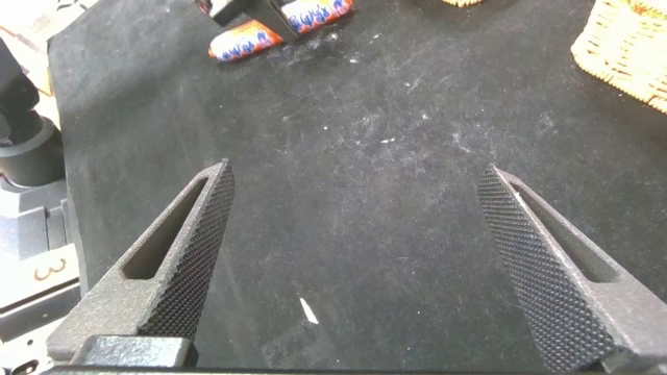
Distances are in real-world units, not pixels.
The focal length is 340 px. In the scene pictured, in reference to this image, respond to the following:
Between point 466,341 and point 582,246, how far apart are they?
13.5 centimetres

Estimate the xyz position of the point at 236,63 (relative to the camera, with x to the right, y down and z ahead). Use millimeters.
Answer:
(-111, -150, 395)

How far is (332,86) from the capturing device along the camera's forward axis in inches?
12.94

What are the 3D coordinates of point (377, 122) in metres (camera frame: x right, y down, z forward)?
(0.040, -0.059, 0.294)

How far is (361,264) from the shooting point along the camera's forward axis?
249 mm

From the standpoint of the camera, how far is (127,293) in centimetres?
7.9

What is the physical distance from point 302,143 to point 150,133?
206 millimetres

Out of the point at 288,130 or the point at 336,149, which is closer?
the point at 336,149

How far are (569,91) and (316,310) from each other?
246mm

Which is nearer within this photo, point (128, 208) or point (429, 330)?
point (429, 330)

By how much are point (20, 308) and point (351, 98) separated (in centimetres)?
43.4

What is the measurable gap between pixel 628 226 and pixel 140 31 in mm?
619

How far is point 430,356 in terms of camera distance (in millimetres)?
210

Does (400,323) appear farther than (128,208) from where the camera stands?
No

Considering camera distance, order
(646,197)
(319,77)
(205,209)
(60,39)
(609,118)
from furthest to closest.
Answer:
(60,39) → (319,77) → (609,118) → (646,197) → (205,209)

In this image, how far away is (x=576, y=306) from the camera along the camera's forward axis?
0.082m

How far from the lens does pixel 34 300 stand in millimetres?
384

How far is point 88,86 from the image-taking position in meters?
0.498

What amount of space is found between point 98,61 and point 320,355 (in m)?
0.552

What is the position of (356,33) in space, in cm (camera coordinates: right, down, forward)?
(2.7, -16.2, 34.7)

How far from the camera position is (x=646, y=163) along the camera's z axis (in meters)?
0.210

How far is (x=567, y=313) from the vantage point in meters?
0.086

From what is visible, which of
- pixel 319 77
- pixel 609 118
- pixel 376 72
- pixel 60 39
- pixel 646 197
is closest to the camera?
pixel 646 197
